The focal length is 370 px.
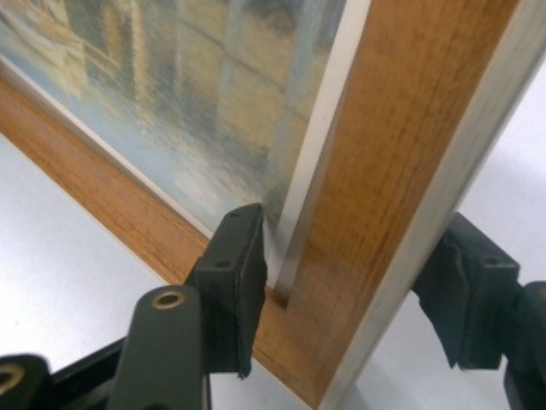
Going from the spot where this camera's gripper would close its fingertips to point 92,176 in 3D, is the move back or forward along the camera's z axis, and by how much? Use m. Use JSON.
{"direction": "forward", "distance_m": 0.053}

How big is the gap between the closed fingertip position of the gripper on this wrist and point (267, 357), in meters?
0.047

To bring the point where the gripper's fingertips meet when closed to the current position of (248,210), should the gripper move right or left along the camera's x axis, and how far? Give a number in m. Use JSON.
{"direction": "left", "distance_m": 0.025}

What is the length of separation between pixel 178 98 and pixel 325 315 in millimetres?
68

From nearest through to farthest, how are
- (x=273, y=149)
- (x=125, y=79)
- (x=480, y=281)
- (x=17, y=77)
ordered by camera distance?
(x=480, y=281) < (x=273, y=149) < (x=125, y=79) < (x=17, y=77)

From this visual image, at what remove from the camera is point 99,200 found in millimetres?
166

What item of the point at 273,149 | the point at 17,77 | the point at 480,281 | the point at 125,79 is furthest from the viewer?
the point at 17,77

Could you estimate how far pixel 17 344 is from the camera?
0.143 m

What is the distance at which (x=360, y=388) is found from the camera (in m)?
0.124

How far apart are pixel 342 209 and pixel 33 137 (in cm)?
17.9

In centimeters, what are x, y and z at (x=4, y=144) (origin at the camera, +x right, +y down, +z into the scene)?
(-14.1, -3.2, 20.8)

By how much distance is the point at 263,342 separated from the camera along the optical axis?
11.0 centimetres

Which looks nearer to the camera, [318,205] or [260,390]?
[318,205]

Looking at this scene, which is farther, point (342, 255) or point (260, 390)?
point (260, 390)

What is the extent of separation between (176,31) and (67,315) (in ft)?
0.374

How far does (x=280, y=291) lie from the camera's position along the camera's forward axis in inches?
3.75

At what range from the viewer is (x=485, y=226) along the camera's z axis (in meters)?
0.158

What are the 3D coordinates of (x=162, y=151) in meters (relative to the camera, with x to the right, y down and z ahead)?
(-0.034, -0.017, 0.120)

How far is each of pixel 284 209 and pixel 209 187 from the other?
28 millimetres

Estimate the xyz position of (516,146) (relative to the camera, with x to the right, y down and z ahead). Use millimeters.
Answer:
(129, -31, 185)

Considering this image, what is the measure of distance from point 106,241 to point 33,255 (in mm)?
30

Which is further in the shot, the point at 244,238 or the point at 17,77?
the point at 17,77

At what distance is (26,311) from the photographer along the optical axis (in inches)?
5.91

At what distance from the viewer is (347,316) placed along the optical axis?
8.0 cm

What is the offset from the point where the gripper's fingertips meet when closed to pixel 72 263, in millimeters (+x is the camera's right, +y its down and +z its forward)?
(-102, 18, 50)

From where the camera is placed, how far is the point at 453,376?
123 mm
